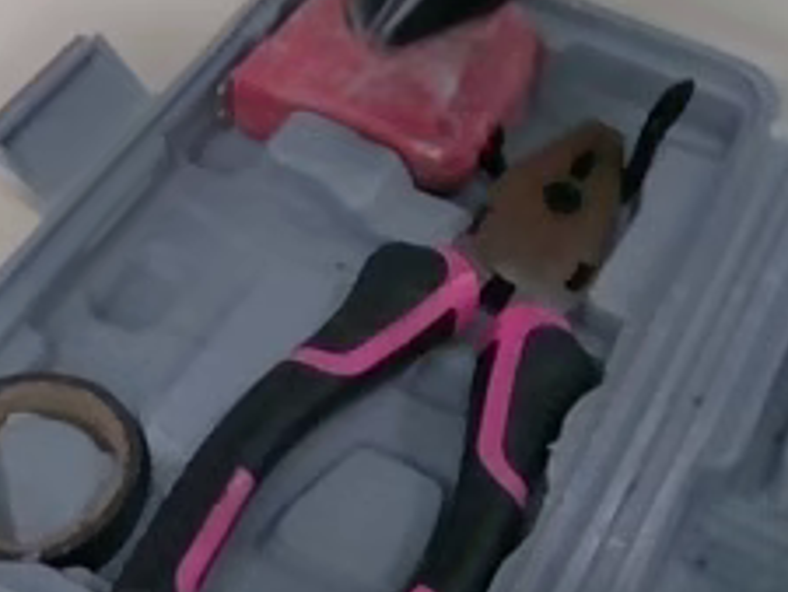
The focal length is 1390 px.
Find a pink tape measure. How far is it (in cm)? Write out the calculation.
Location: (376, 92)
Edge pixels: (269, 36), (520, 113)
Size in pixels = √((520 - 269)² + (113 - 36)²) = 263 px
Physical size ≈ 6.0 cm
Depth = focal length · physical size / size in pixels = 1390 · 6.0 / 263 = 31.7 cm
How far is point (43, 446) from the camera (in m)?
0.262
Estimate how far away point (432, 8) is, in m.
0.218
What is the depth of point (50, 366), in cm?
27.6
